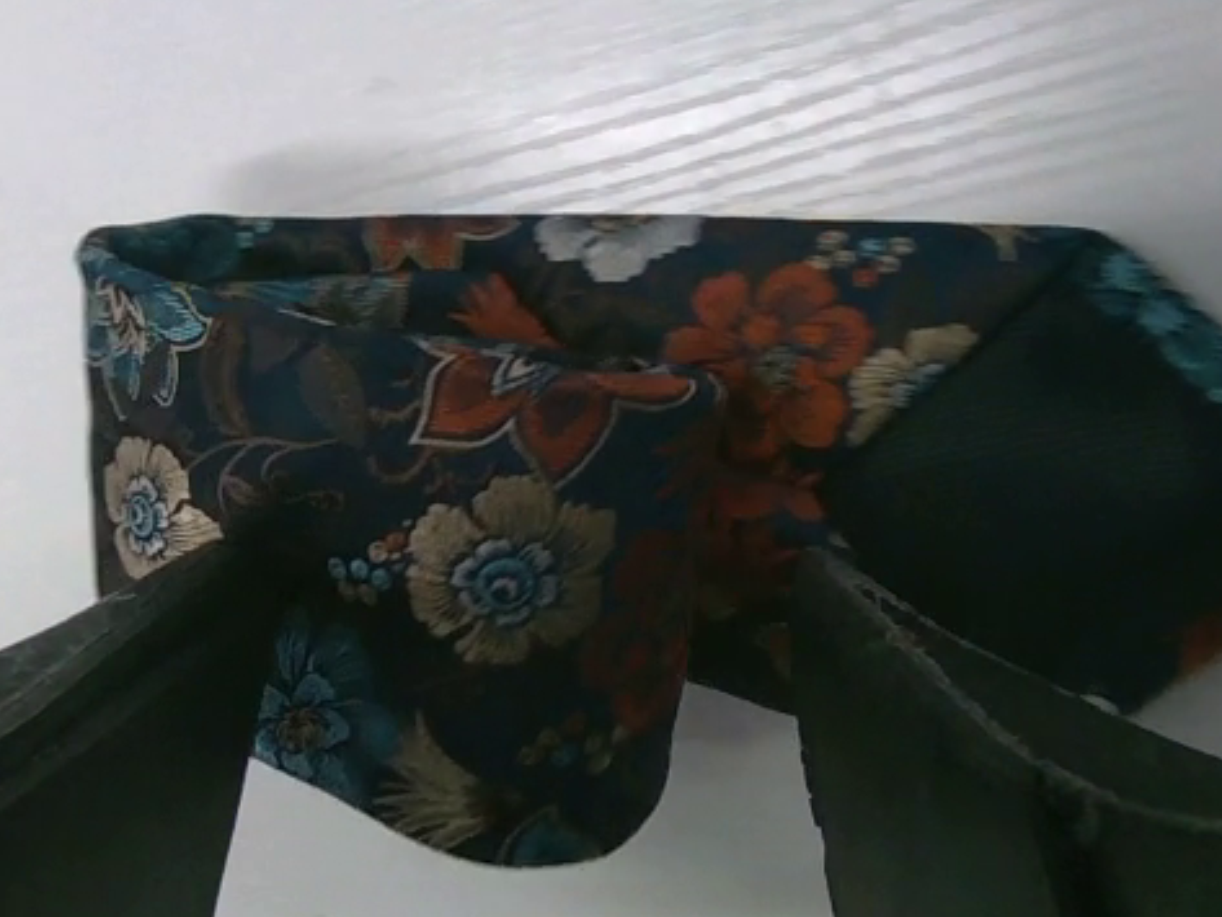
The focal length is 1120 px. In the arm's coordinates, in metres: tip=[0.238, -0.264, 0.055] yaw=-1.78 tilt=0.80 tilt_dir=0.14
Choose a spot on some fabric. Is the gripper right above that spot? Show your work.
Fabric: at (538, 419)
Spot straight below the gripper: (522, 563)
Error right in the picture ≈ 0.010 m
Error up in the picture ≈ 0.021 m
Picture right, in the arm's axes = (cos(yaw), sin(yaw)) = (cos(-1.78), sin(-1.78)) = (-0.208, -0.978)
Picture up, in the arm's axes = (-sin(yaw), cos(yaw)) = (0.978, -0.208)
Move = error right × picture right + error up × picture up = 0.010 × (-0.208, -0.978) + 0.021 × (0.978, -0.208) = (0.018, -0.014) m
Goal = tip + move = (0.238, -0.264) + (0.018, -0.014) = (0.256, -0.278) m
Length of the move = √(0.018² + (-0.014)²) = 0.023 m
Lined up (within 0.02 m)? 0.023 ≥ 0.02, so no
